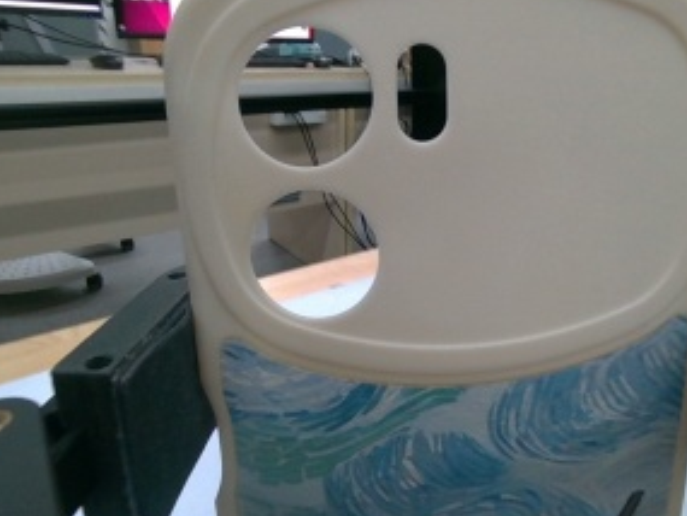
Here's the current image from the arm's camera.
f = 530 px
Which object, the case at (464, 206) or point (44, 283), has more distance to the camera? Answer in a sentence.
Point (44, 283) is further.

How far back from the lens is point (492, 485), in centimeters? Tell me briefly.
Close to 7.9 cm.

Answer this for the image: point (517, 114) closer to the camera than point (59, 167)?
yes

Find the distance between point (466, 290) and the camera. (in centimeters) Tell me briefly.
About 7.3 cm from the camera.

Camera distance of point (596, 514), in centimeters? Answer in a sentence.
The camera is 8.1 cm from point (596, 514).

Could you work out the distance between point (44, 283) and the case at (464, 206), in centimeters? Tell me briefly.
roughly 194.2 cm

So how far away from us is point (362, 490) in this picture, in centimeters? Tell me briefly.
Somewhere near 8.0 cm.

